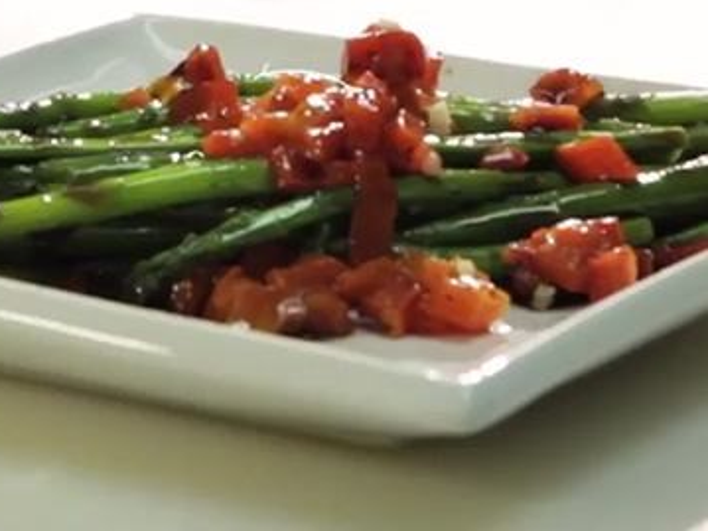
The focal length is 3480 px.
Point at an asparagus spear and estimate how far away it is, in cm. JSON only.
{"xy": [322, 210], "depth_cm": 97.8}
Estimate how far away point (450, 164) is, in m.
1.012
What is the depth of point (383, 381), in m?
0.868
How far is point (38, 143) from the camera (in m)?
1.022
